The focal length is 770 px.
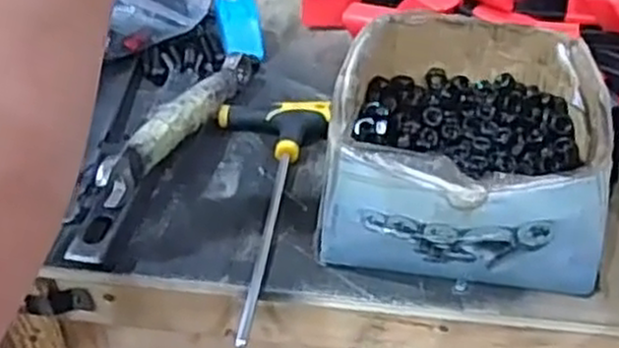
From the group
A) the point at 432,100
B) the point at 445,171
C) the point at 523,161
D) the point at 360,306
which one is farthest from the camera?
the point at 432,100

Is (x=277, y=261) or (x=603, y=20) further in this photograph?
(x=603, y=20)

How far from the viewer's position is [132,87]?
538 millimetres

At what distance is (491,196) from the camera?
332mm

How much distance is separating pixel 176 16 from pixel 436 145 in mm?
220

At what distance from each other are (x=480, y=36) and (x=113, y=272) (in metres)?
0.25

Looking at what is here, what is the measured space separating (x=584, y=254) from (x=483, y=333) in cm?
6.6

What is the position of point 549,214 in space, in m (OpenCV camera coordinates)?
(0.108, 0.018, 0.342)

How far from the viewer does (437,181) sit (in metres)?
0.34

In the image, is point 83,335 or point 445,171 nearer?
point 445,171

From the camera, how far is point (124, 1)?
0.54m

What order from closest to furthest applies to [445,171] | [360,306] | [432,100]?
1. [445,171]
2. [360,306]
3. [432,100]

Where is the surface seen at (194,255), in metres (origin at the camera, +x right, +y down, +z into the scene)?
(-0.061, 0.043, 0.414)

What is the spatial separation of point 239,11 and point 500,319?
1.011 feet

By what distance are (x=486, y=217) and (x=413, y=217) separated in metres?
0.03

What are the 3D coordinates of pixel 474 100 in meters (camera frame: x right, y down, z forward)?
(0.101, -0.045, 0.468)

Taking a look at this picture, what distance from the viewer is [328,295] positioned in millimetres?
389

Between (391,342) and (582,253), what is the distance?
0.11 m

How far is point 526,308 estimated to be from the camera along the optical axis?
378 millimetres

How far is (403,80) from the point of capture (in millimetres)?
477

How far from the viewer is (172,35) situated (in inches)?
21.86

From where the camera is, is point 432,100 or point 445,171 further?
point 432,100

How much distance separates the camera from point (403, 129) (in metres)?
0.45
